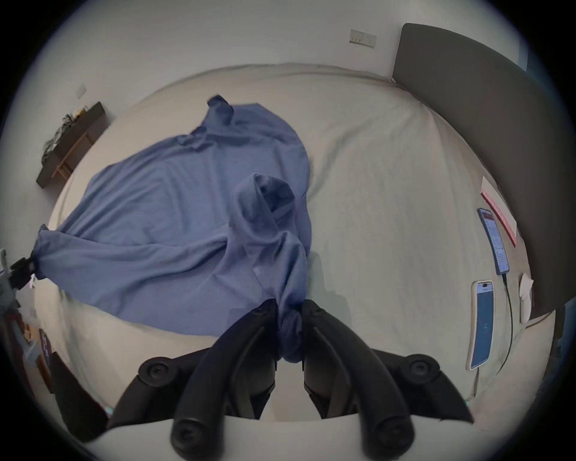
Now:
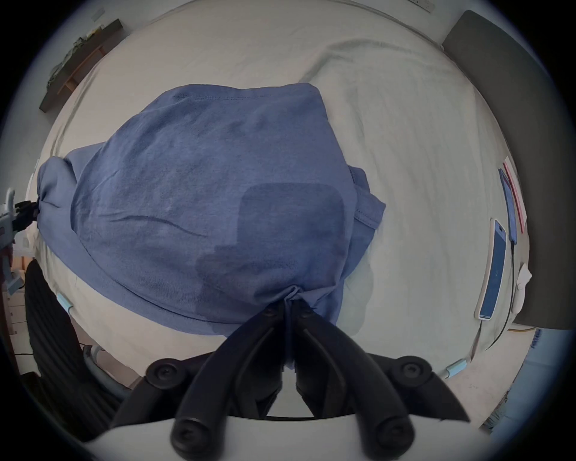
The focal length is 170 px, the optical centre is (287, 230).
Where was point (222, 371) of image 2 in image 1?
on the gripper
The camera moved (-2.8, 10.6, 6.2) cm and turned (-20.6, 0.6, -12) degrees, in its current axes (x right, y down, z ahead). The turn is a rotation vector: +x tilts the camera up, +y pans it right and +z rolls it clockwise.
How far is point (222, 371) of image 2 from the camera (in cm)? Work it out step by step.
Match in image 1: it moves with the camera, so can't triangulate
Estimated depth ~ 4.5 cm
